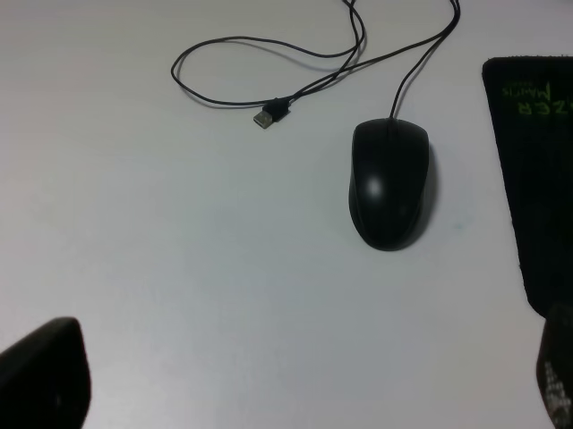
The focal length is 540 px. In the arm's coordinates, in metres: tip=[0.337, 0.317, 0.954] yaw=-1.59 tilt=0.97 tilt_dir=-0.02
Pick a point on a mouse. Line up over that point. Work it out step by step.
Mouse: at (389, 180)
Where the gripper would land: below the image
Offset right in the image ≈ 0.064 m
Offset up in the image ≈ 0.179 m
Image right, in the arm's axes = (cos(yaw), sin(yaw)) = (cos(-1.59), sin(-1.59)) = (-0.019, -1.000)
Image up, in the arm's axes = (-sin(yaw), cos(yaw)) = (1.000, -0.019)
Move = offset right × image right + offset up × image up = 0.064 × (-0.019, -1.000) + 0.179 × (1.000, -0.019) = (0.178, -0.067) m
New position = tip + move = (0.337, 0.317) + (0.178, -0.067) = (0.515, 0.250) m
Length of the move = √(0.178² + (-0.067)²) = 0.190 m
Lined up before moving (within 0.02 m)? 0.190 ≥ 0.02, so no
